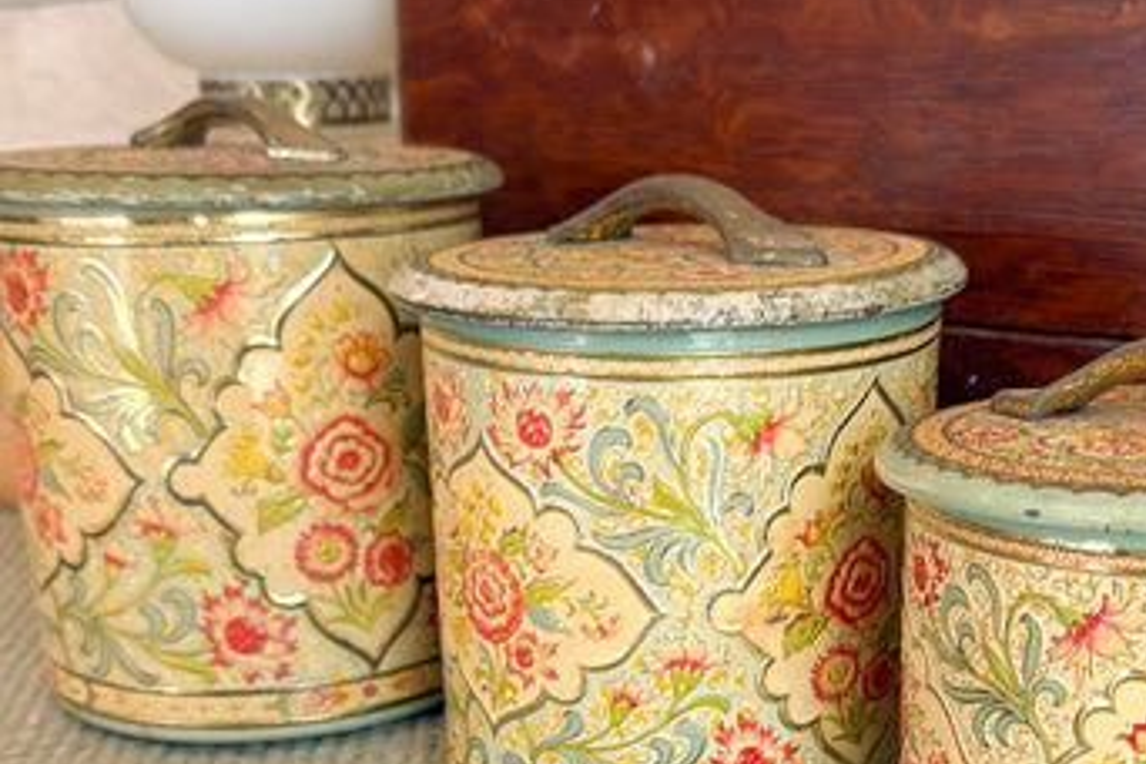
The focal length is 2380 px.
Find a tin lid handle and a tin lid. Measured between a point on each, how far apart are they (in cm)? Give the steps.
Tin lid handle: pixel (695, 202), depth: about 52.9 cm
Tin lid: pixel (681, 269), depth: about 51.7 cm
Gap in the image plane: about 1.7 cm
Depth gap = 52.9 - 51.7 = 1.2 cm
Distance = sqrt(gap in the image plane^2 + depth gap^2) = sqrt(1.7^2 + 1.2^2) = 2.1 cm
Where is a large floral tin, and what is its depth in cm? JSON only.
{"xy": [671, 521], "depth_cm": 51.0}
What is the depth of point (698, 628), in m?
0.52
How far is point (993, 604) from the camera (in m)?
0.45
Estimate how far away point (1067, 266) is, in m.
0.57
